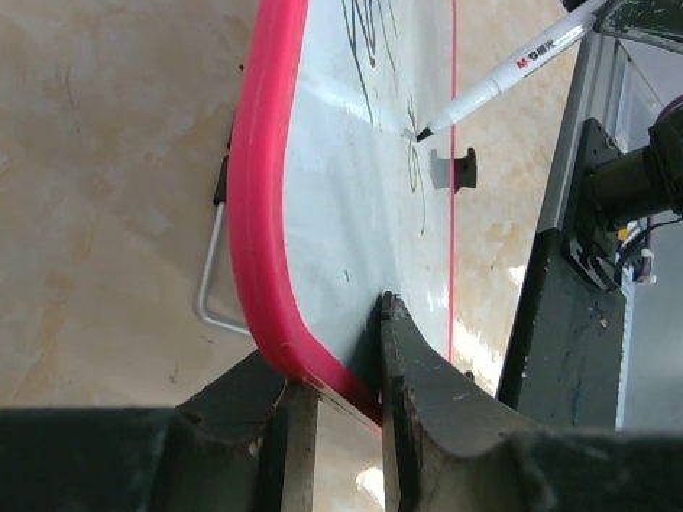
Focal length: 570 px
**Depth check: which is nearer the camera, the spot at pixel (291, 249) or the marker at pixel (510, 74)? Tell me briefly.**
The spot at pixel (291, 249), it seems.

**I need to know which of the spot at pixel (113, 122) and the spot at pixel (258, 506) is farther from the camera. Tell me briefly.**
The spot at pixel (113, 122) lies farther out.

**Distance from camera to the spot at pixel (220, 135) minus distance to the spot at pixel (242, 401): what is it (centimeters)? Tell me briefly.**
About 20.3 centimetres further away.

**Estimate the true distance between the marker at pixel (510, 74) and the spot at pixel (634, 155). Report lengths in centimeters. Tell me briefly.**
roughly 34.0 centimetres

